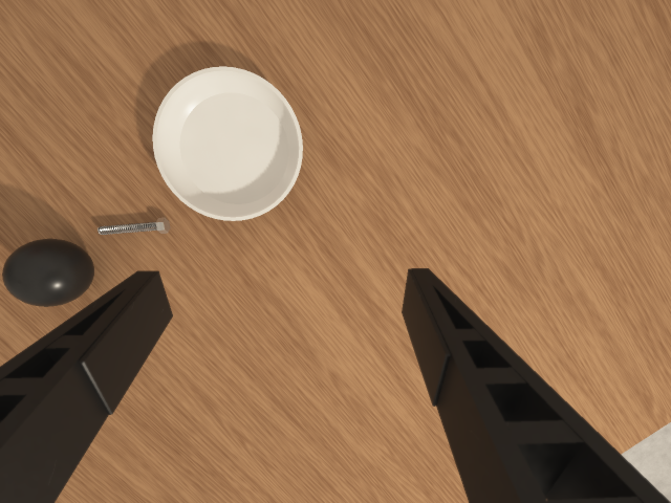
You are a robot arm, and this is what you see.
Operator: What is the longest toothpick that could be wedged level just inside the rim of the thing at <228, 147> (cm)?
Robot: 8.7 centimeters
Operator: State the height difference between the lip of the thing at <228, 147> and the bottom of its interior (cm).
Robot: 1.4 centimeters
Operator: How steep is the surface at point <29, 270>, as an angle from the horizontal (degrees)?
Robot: 21°
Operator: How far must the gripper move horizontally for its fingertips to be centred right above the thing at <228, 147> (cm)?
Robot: 7.2 centimeters
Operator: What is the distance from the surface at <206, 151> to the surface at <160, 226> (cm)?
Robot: 5.8 centimeters
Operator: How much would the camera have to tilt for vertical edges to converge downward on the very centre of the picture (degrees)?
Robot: 11°
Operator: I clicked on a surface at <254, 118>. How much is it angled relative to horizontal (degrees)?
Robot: 0°
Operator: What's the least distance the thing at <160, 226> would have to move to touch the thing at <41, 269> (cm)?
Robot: 1.4 centimeters
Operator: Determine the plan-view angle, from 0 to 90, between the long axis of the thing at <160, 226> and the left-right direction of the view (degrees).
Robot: 4°
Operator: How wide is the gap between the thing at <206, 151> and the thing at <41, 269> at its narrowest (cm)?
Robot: 7.0 centimeters
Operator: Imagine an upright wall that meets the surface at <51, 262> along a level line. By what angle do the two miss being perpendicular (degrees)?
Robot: 49°
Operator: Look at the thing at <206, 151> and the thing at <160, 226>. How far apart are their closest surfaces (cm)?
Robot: 2.2 centimeters
